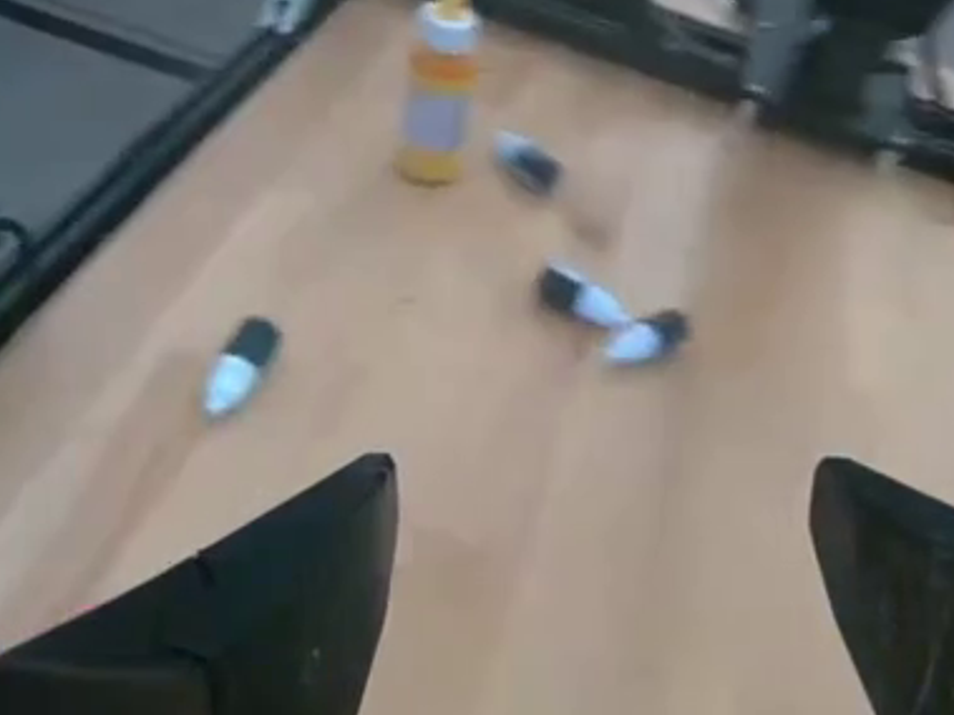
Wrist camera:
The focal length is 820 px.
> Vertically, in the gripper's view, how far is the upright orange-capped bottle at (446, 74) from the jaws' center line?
2.0 in up
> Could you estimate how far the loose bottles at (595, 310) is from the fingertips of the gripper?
12.2 in
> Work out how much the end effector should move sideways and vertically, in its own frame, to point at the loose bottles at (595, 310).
0.8 in to the right / 2.4 in down
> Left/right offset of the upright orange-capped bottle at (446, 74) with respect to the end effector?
2.2 in to the left
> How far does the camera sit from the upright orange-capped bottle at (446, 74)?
16.5 in
